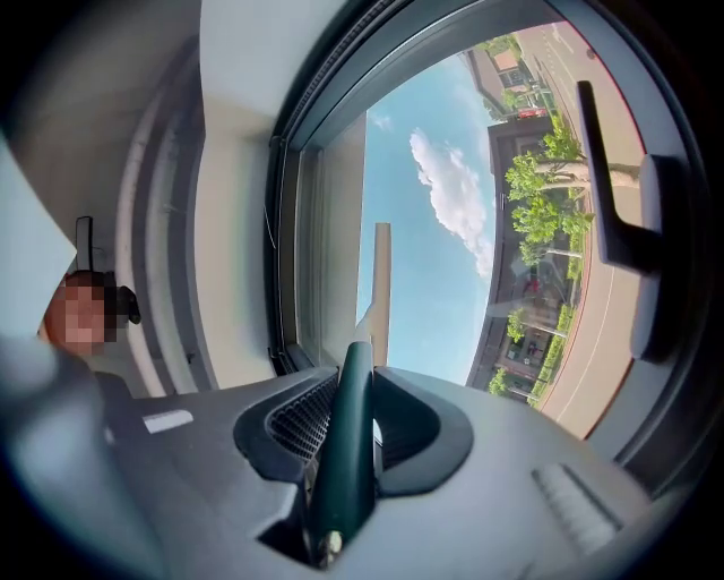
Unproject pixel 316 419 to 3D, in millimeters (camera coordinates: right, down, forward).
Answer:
(-23, 69, 74)

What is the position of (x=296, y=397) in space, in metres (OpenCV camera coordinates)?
(-0.026, 0.046, 0.061)

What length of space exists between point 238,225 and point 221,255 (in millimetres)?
102

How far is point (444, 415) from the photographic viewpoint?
1.96 inches

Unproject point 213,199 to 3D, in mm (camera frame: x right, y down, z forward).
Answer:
(-454, -265, 395)

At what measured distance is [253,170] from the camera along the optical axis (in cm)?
38.8

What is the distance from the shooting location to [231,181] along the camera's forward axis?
0.387 m

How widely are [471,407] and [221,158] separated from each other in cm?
72.4

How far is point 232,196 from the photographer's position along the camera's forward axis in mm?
393

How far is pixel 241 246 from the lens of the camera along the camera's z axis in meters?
0.420

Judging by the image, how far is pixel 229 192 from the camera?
39.1 cm

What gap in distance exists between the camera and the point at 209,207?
39.9 cm

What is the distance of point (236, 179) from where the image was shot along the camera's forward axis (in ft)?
1.266

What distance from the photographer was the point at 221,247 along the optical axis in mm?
413

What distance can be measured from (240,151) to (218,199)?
163 millimetres
